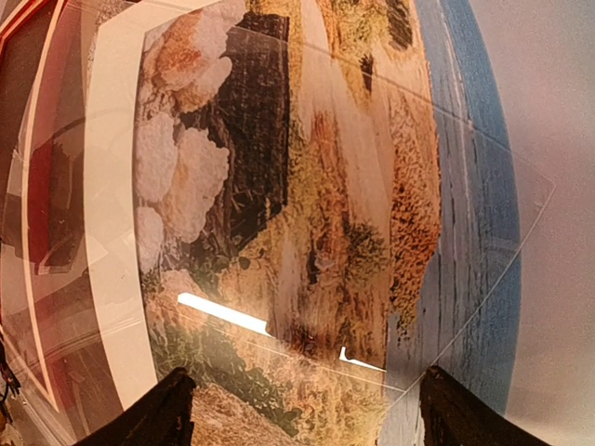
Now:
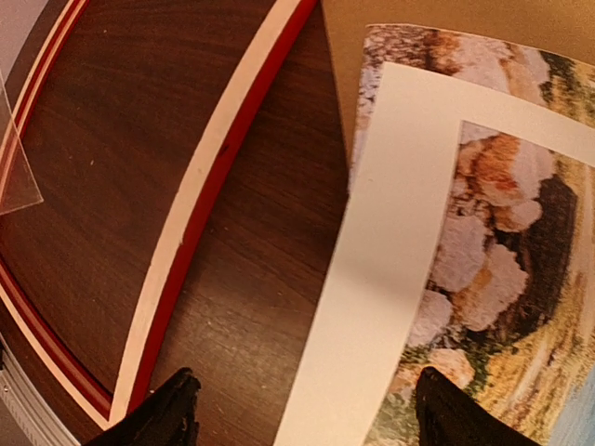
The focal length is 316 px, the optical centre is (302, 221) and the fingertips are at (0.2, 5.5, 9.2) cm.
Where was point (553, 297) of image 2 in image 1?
[278, 169]
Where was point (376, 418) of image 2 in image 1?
[154, 360]
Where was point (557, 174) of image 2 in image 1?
[250, 11]
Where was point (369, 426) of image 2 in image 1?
[154, 371]
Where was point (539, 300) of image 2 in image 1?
[255, 179]
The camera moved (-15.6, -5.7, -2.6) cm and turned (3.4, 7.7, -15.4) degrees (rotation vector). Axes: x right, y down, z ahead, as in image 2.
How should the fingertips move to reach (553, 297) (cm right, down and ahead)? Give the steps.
Match in image 1: (278, 169)
Lens distortion: too large to triangulate
Depth: about 13.1 cm
Right of the camera: about 13.8 cm
Down from the camera: about 4.2 cm
Offset = (right, down, depth) - fingertips = (13.8, 4.2, 13.1) - (0.2, 5.5, 9.2) = (13.6, -1.3, 3.9) cm
Between the fingers? no
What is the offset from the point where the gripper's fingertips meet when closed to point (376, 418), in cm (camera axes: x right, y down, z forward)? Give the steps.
Match in image 1: (154, 360)
Lens distortion: too large to triangulate
Depth: about 15.2 cm
Right of the camera: about 4.2 cm
Down from the camera: about 11.2 cm
Offset = (right, down, depth) - fingertips = (4.2, 11.2, 15.2) - (0.2, 5.5, 9.2) = (4.0, 5.7, 6.0) cm
Between the fingers? no
